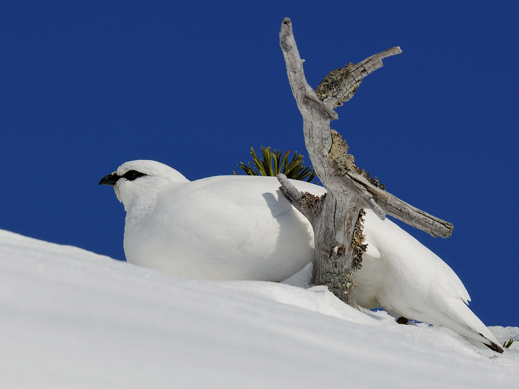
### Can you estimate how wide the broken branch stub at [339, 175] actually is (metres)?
0.130 metres

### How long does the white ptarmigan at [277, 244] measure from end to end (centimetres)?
34.5 centimetres

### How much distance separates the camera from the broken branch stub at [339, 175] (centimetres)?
55.5 centimetres

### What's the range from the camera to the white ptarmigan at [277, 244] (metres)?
0.584 metres

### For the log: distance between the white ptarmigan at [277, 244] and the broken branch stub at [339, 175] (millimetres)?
77 millimetres

